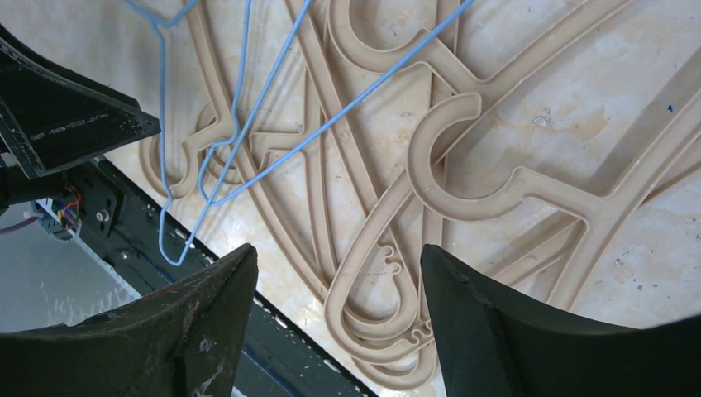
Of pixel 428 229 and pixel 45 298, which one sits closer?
pixel 428 229

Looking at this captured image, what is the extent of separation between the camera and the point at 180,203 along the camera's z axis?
0.362m

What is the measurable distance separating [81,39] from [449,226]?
0.403 metres

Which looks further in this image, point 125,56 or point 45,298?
point 45,298

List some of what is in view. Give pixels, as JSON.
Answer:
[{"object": "hangers", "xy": [496, 201]}]

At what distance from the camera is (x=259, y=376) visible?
0.371m

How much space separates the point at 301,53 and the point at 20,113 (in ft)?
0.596

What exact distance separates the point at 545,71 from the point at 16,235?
666 millimetres

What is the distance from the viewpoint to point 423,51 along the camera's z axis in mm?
229

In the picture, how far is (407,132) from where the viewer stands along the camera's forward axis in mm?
254

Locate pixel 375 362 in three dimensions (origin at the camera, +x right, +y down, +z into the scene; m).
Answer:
(0.021, 0.136, 0.300)

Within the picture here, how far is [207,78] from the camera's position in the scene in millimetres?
307

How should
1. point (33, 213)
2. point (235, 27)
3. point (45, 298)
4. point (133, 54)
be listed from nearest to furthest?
point (235, 27)
point (133, 54)
point (33, 213)
point (45, 298)

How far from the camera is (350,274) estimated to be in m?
0.285

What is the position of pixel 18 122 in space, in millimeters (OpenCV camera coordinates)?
(-200, -47, 213)

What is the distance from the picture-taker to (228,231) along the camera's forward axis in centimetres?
34.5

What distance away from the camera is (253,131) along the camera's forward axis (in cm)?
30.3

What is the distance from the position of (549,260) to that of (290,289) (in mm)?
216
